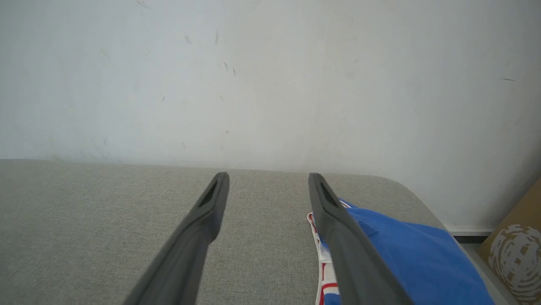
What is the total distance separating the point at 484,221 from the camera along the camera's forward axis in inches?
26.61

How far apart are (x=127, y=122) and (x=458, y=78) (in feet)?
2.759

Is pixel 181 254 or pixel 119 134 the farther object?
pixel 119 134

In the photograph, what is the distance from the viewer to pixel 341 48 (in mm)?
453

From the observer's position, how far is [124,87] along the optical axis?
514 millimetres

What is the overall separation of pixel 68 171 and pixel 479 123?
0.987m

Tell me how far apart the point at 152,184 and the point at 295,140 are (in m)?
0.351

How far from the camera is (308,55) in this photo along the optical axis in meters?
0.463

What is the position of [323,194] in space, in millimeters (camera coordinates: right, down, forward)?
(23, 19, 91)

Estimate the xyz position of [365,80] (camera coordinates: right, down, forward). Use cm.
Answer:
(22.5, -16.5, 48.3)

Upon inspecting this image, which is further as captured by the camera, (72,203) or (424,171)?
(424,171)

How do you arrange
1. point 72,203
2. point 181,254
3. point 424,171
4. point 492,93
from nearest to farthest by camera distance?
point 181,254
point 72,203
point 492,93
point 424,171

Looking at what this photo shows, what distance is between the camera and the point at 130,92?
520mm

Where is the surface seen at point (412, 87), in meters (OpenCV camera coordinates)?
(0.339, -0.152, 0.485)

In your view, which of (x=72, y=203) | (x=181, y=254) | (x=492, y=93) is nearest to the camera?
(x=181, y=254)

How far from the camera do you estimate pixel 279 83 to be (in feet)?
1.626

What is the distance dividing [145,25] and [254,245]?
1.653ft

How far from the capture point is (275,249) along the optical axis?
286 mm

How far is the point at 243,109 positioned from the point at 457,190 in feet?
2.252

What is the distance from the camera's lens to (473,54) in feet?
1.443

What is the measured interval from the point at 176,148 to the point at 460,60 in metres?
0.738

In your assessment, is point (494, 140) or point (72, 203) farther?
point (494, 140)

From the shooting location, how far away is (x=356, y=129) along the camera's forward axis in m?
0.542
